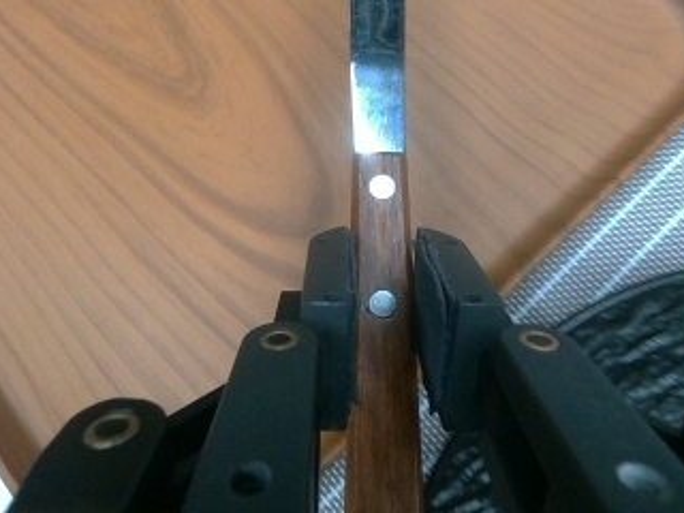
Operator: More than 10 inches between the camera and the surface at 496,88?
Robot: no
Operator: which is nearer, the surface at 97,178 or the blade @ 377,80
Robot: the blade @ 377,80
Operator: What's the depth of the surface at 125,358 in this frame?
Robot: roughly 6 inches
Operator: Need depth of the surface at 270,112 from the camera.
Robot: roughly 6 inches
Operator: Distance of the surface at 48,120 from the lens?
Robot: roughly 7 inches
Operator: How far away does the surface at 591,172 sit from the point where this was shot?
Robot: roughly 6 inches
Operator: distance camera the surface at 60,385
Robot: roughly 6 inches
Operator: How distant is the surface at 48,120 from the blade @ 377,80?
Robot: roughly 5 inches
